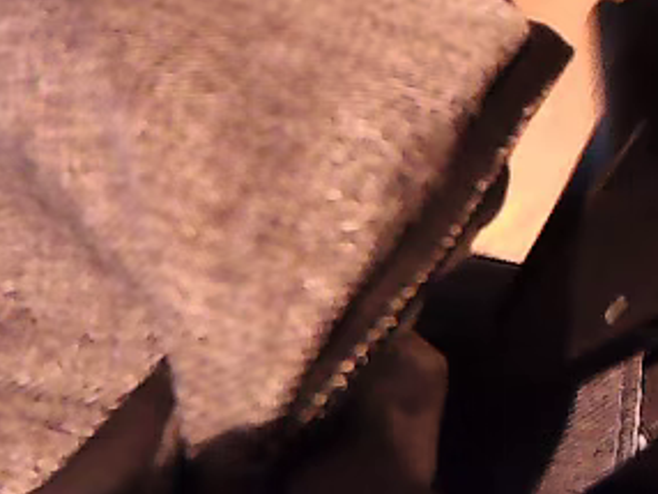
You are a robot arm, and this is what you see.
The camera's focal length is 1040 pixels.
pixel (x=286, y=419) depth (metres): 0.10
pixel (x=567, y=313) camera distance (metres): 0.22
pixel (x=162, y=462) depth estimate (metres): 0.10
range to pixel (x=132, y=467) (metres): 0.10
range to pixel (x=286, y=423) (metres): 0.10
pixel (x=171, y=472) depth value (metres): 0.10
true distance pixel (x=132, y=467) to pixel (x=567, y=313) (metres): 0.14
